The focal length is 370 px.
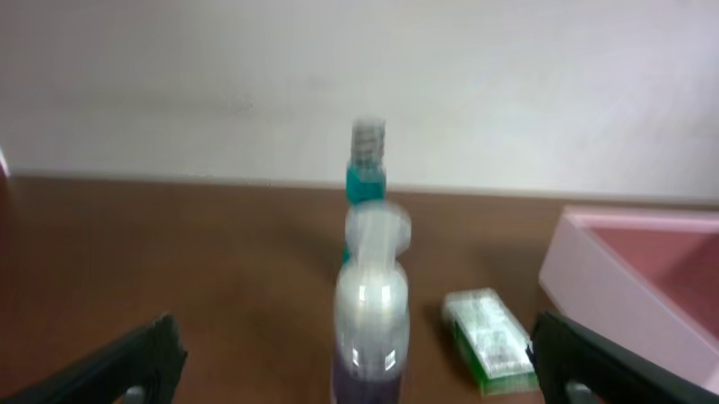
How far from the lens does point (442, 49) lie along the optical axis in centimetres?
55.0

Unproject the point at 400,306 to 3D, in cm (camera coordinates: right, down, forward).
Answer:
(2.1, 5.5, 19.1)

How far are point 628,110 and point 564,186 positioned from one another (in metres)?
0.16

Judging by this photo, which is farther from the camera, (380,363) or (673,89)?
(673,89)

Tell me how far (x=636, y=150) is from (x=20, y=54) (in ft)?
3.28

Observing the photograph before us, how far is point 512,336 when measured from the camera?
30.9 cm

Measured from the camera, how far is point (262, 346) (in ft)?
1.04

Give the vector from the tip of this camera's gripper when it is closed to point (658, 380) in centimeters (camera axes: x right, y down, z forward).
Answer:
(5.0, -0.4, -3.6)

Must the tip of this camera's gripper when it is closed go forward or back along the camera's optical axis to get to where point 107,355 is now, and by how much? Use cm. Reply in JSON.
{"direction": "back", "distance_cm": 2.6}

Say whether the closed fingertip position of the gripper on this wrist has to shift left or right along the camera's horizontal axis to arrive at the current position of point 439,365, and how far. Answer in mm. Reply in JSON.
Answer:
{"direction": "right", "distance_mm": 69}

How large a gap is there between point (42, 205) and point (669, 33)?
96.3cm

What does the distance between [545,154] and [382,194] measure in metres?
0.42

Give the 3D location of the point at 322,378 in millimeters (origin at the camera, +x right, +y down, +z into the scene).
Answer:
(-30, 142, 293)

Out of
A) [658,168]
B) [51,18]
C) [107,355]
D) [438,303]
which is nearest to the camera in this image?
[107,355]

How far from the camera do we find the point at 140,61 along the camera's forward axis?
54.4 cm

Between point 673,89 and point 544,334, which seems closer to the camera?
point 544,334

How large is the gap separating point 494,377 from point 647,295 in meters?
0.14

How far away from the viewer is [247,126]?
0.59 m

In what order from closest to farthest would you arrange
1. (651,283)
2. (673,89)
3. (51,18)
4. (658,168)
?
(651,283), (51,18), (673,89), (658,168)

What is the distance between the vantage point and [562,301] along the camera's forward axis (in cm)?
38.7

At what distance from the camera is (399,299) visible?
0.19 meters

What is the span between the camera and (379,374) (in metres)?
0.19

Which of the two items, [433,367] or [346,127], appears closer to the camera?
[433,367]

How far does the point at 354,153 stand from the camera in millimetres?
346

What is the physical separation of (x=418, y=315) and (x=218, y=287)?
210 mm

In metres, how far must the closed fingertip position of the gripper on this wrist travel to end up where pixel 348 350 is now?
0.10

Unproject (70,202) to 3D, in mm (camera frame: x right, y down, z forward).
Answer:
(-428, 0, 533)
